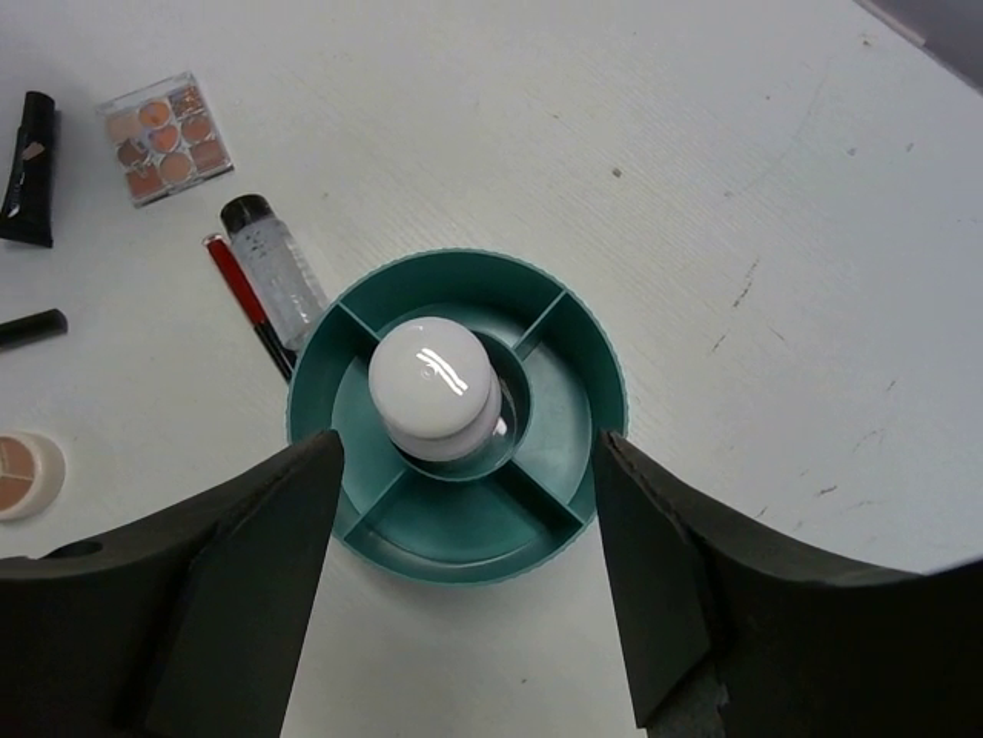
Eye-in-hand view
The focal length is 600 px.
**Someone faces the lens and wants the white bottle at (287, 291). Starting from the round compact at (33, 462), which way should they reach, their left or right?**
left

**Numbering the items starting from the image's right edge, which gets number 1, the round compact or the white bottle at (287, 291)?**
the white bottle

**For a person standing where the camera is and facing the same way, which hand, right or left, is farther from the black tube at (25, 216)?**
right

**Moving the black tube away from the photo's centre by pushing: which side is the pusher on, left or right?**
right

